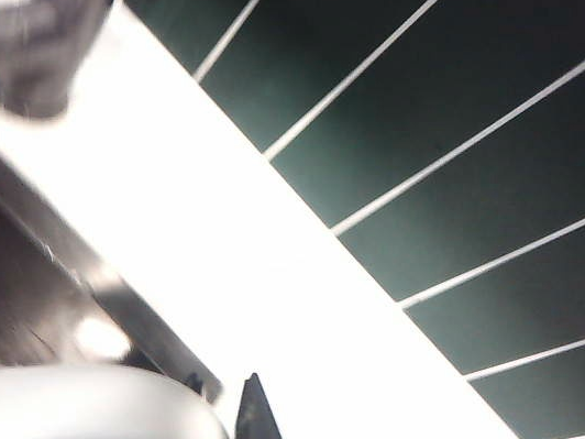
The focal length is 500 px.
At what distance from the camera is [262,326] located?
1.218ft

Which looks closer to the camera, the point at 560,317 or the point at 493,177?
the point at 493,177

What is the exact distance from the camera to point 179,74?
363 millimetres

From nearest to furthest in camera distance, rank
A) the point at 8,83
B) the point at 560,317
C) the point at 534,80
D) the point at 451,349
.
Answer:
the point at 534,80, the point at 8,83, the point at 560,317, the point at 451,349

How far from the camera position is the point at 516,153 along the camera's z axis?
294mm

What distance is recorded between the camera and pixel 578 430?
0.374 m

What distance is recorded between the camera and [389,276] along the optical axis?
37.8 centimetres

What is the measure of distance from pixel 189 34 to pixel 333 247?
186 mm

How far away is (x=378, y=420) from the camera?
40.2 cm

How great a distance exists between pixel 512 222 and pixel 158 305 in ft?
0.754

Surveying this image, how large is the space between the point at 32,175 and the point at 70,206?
1.17 inches

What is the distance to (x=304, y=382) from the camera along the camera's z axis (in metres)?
0.373

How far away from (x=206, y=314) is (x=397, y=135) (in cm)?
17.5

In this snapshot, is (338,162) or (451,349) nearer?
(338,162)

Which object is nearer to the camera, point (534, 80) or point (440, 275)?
point (534, 80)

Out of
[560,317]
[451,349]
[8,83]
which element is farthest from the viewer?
[451,349]

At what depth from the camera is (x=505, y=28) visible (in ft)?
0.866

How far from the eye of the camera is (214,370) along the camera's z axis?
0.330 m

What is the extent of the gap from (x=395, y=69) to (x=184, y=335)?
0.699 ft

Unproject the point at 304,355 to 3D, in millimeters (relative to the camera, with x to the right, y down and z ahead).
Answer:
(9, 103, 384)

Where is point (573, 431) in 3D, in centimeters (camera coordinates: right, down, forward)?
(20.4, 15.4, 37.7)

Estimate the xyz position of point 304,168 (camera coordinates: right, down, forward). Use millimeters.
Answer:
(8, -37, 361)
